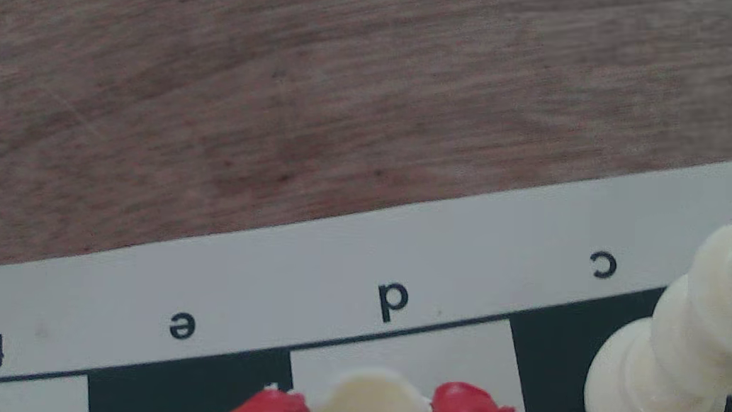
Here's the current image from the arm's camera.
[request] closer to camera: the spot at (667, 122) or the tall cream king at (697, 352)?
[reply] tall cream king at (697, 352)
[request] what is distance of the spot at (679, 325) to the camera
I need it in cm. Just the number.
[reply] 10.2
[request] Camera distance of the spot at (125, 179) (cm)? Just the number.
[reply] 16.6
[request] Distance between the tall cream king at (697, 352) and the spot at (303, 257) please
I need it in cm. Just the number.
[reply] 7.6
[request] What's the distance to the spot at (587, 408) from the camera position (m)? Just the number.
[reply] 0.136
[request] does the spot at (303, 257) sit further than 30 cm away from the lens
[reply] no
